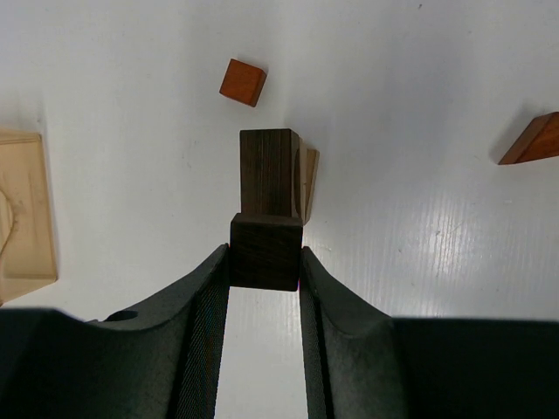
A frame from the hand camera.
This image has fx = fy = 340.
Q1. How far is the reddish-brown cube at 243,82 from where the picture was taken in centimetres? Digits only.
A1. 28

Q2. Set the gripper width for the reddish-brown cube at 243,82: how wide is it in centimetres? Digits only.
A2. 3

